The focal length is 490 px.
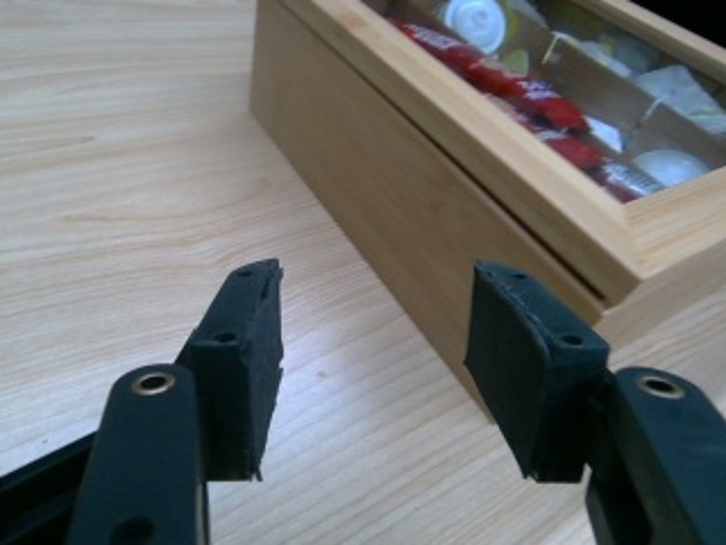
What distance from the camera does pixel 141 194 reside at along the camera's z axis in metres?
0.230

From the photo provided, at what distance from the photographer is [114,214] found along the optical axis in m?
0.218

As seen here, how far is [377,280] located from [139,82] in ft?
0.640

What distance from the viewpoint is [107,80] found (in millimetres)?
285

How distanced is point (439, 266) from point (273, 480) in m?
0.099

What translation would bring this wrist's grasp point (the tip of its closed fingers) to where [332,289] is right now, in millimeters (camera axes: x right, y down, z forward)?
(-16, 0, 107)

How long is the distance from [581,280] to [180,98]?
0.249 metres

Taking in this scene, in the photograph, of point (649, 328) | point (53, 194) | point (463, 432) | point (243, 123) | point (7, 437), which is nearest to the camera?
point (7, 437)

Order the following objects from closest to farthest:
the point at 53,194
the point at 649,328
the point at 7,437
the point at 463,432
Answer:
the point at 7,437
the point at 463,432
the point at 53,194
the point at 649,328

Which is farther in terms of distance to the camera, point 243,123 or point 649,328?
point 243,123

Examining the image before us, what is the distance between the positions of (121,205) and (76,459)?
0.611 feet

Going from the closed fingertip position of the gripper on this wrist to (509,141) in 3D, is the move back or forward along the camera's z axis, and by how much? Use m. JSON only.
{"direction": "forward", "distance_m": 0.051}

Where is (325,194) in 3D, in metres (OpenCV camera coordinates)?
(-0.020, -0.040, 0.251)

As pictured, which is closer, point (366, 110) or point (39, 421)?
point (39, 421)

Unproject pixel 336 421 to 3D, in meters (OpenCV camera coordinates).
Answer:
(-0.010, 0.055, 0.181)

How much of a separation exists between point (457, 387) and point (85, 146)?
0.216 m

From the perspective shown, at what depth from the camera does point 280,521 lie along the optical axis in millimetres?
154

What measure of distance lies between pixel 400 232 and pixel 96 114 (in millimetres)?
185

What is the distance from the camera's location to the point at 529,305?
0.085m

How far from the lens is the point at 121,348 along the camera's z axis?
177 millimetres

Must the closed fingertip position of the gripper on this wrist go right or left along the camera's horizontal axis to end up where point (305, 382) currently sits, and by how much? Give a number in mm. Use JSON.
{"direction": "left", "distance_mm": 24}

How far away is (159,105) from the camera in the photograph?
0.280m

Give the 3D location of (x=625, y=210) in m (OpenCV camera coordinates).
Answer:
(0.078, -0.019, 0.152)

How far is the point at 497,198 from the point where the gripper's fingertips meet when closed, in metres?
0.075

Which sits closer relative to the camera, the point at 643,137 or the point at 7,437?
the point at 7,437

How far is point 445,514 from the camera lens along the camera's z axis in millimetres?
169

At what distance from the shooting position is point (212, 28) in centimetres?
35.8
